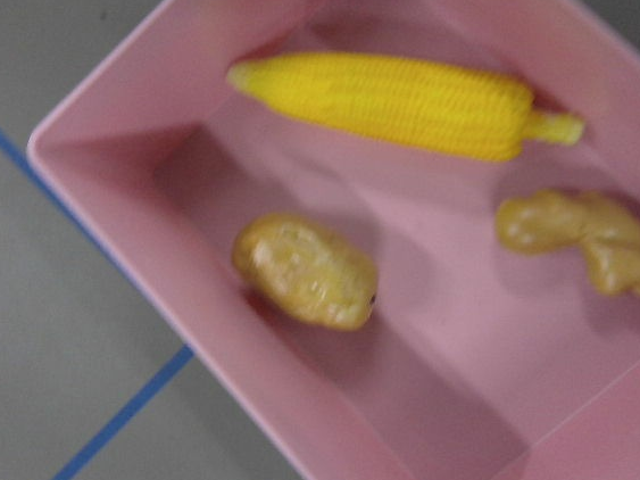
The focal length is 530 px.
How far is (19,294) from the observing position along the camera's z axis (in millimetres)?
398

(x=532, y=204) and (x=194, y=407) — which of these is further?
(x=194, y=407)

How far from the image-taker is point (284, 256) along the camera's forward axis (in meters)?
0.325

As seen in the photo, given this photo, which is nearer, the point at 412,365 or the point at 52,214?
the point at 412,365

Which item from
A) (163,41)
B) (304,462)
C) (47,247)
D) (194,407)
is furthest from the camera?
(47,247)

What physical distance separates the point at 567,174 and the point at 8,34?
42.0 centimetres

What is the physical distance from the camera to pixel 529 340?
1.063 ft

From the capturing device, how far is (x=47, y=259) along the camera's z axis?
39.6 centimetres

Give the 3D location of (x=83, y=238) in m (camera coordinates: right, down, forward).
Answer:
(-0.172, -0.001, 0.391)

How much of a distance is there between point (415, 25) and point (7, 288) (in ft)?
1.146

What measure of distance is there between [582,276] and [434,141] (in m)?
0.123

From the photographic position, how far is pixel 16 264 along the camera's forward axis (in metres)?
0.400

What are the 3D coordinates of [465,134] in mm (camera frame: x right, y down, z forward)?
(87, -63, 313)

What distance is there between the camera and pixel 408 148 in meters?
0.345

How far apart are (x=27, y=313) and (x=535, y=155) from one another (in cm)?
37.3

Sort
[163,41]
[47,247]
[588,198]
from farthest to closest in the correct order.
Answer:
[47,247] > [588,198] > [163,41]

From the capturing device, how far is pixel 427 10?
350mm

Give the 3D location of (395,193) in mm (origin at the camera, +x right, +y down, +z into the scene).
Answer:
(49, -30, 346)

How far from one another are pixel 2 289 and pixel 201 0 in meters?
0.267

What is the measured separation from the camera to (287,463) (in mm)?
352

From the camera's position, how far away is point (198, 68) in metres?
0.323

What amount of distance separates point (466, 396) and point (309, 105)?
20.7 centimetres

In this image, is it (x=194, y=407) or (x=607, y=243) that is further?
(x=194, y=407)
